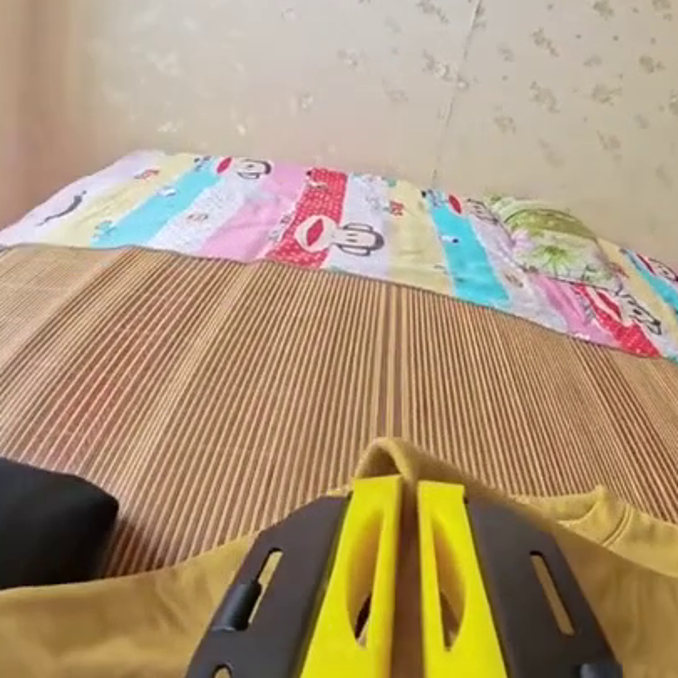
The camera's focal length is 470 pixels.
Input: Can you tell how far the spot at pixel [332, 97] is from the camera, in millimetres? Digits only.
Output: 1740
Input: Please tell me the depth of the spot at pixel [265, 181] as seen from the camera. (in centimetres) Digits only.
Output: 160.0
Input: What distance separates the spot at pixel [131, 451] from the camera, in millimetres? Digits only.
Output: 511
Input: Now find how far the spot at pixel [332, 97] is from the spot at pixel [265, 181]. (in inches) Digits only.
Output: 17.9
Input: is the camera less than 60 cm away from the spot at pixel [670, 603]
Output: Yes
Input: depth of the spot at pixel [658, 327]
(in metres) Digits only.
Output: 1.156
